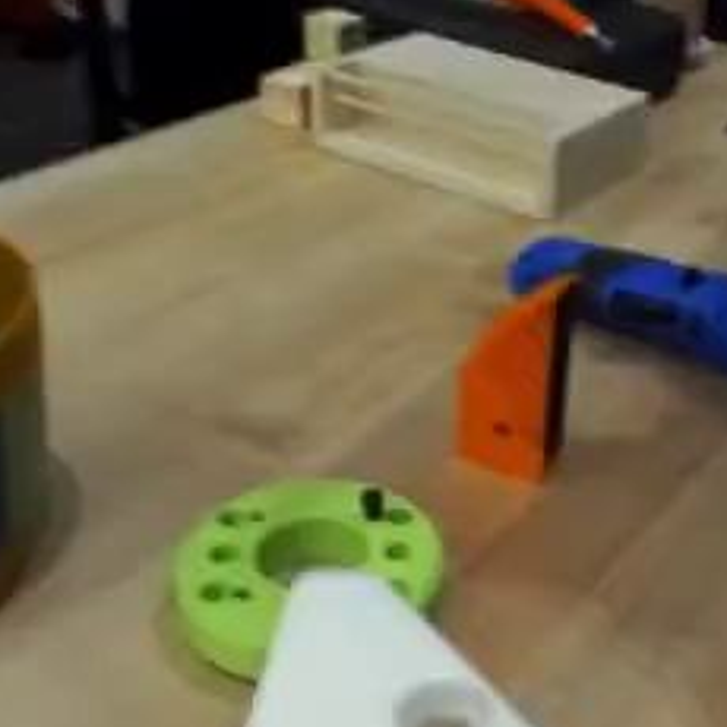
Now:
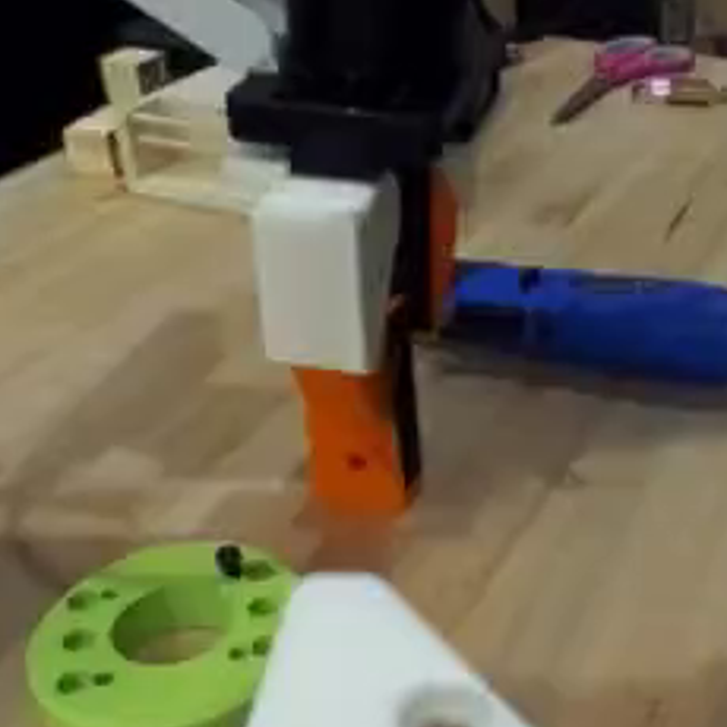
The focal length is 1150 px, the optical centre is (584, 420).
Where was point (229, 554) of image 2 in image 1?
[372, 497]
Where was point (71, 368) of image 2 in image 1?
[241, 302]
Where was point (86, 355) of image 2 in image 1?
[257, 292]
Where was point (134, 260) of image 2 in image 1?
[310, 210]
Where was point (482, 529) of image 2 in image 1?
[610, 512]
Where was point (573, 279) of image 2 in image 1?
out of view
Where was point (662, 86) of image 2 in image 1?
out of view
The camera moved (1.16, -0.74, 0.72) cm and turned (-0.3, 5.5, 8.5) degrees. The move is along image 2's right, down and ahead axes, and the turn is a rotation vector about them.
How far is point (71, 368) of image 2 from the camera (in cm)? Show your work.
Same point in image 1: (241, 302)
Lens distortion: small
Without the rotation = (241, 302) rotated by (0.3, -5.5, -8.5) degrees = (102, 354)
Disparity in x = 102 - 71 = 31 px
Pixels from centre = 102 - 584 = -482 px
Depth = (focal length · move right - pixels from centre · move ahead) / disparity = (1150 · 1.16 - (-482) · 0.72) / 31 = (1334 - (-347.04)) / 31 = 1681.04 / 31 = 54.2 cm
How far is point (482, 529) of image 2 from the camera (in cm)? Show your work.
Same point in image 1: (610, 512)
Lens distortion: small
Without the rotation = (610, 512) rotated by (0.3, -5.5, -8.5) degrees = (513, 509)
Disparity in x = 513 - 482 = 31 px
Pixels from centre = 513 - 584 = -71 px
Depth = (focal length · move right - pixels from centre · move ahead) / disparity = (1150 · 1.16 - (-71) · 0.72) / 31 = (1334 - (-51.12)) / 31 = 1385.12 / 31 = 44.7 cm
